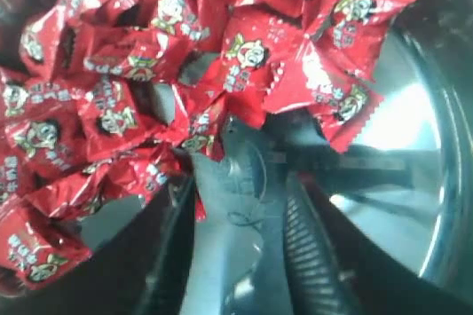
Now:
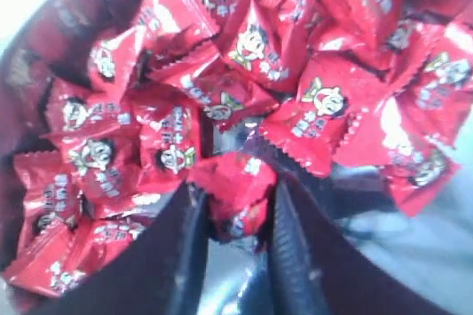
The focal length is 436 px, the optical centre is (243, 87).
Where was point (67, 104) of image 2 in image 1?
[7, 88]
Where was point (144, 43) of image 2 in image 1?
[66, 22]
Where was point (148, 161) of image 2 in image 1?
[91, 131]
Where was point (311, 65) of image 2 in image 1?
[232, 21]
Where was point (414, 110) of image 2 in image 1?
[332, 50]
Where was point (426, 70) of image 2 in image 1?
[335, 11]
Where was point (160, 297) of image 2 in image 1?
on the gripper
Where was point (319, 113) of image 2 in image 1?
[242, 66]
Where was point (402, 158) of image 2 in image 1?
[323, 96]
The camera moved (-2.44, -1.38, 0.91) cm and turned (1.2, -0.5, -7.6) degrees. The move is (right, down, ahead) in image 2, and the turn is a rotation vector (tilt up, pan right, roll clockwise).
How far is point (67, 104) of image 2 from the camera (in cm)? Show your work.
In image 1: (7, 88)
Lens distortion: small
With the camera's turn undone = (7, 88) rotated by (-1.2, 0.5, 7.6) degrees = (13, 66)
Parallax in x = 13 - 67 = -54 px
Pixels from centre = 13 - 243 = -230 px
Depth = (focal length * move right - pixels from centre * move ahead) / parallax = (436 * (-2.44) - (-230) * 0.91) / (-54) = (-1063.84 - (-209.3)) / (-54) = -854.54 / (-54) = 15.8 cm
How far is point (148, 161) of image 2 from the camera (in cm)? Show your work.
In image 1: (91, 131)
Lens distortion: small
With the camera's turn undone = (91, 131) rotated by (-1.2, 0.5, 7.6) degrees = (90, 120)
Parallax in x = 90 - 148 = -58 px
Pixels from centre = 90 - 243 = -153 px
Depth = (focal length * move right - pixels from centre * move ahead) / parallax = (436 * (-2.44) - (-153) * 0.91) / (-58) = (-1063.84 - (-139.23)) / (-58) = -924.61 / (-58) = 15.9 cm
